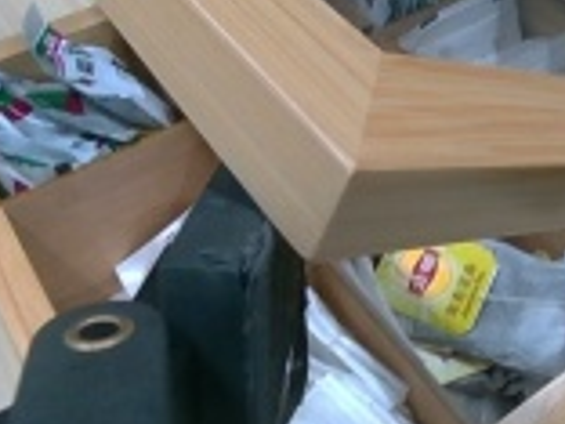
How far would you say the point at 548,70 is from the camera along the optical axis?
287 millimetres

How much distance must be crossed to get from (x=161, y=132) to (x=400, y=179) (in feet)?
0.635

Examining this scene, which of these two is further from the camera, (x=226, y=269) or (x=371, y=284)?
(x=371, y=284)

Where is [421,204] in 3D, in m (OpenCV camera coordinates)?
(0.014, -0.001, 0.079)

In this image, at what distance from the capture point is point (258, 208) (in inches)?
3.25

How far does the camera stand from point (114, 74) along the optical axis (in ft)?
0.947

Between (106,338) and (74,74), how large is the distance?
0.738ft

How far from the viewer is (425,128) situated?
0.081m

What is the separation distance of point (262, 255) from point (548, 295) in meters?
0.169

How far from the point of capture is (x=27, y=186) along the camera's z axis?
0.260m

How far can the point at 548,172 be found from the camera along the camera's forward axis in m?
0.087

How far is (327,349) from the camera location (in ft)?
0.704

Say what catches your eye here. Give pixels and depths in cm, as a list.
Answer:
- lid [479, 143]: 8.3 cm

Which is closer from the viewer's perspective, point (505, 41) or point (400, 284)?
point (400, 284)

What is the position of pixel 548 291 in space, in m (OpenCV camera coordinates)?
(0.077, 0.023, 0.222)

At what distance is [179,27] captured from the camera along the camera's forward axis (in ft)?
0.287

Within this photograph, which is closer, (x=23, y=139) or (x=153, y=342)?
(x=153, y=342)

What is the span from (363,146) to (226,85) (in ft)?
0.056
